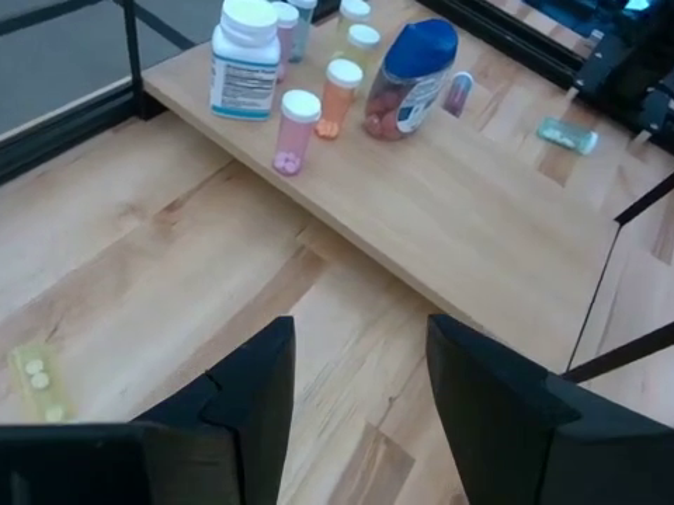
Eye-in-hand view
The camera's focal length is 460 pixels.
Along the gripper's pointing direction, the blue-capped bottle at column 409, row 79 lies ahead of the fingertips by 10.9 inches.
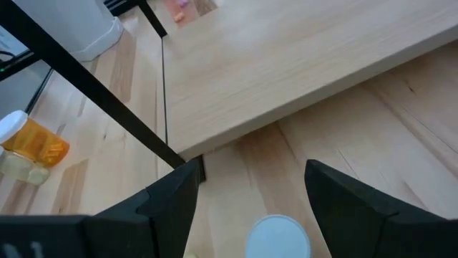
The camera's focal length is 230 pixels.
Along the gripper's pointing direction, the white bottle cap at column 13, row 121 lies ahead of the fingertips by 6.0 inches.
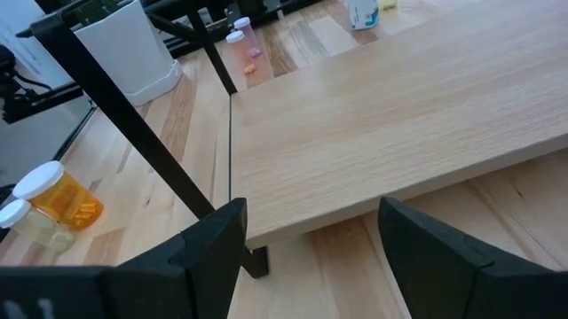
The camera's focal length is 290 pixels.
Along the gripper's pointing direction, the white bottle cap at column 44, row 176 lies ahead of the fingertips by 6.2 inches.
